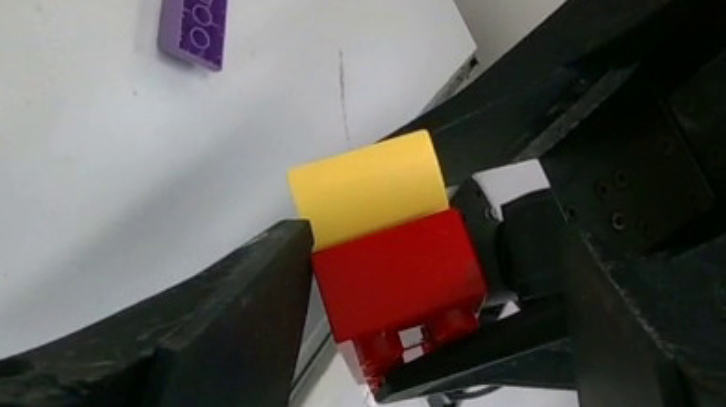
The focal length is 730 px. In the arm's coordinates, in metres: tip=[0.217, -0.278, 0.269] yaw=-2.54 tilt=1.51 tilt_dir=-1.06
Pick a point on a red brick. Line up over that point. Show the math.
Red brick: pixel (399, 276)
Going straight down, the gripper lands at: (433, 243)
Gap right in the image ≈ -0.005 m
Gap up in the image ≈ -0.009 m
Image right, in the arm's axes = (cos(yaw), sin(yaw)) = (cos(-2.54), sin(-2.54)) = (-0.824, -0.566)
Image up, in the arm's axes = (-sin(yaw), cos(yaw)) = (0.566, -0.824)
Move = gap right * image right + gap up * image up = -0.005 * (-0.824, -0.566) + (-0.009) * (0.566, -0.824) = (-0.001, 0.010) m
Goal = tip + move = (0.217, -0.278) + (-0.001, 0.010) = (0.216, -0.268) m
Distance to move = sqrt((-0.001)^2 + 0.010^2) = 0.010 m
Lined up before the move (within 0.02 m)? 0.010 < 0.02, so yes
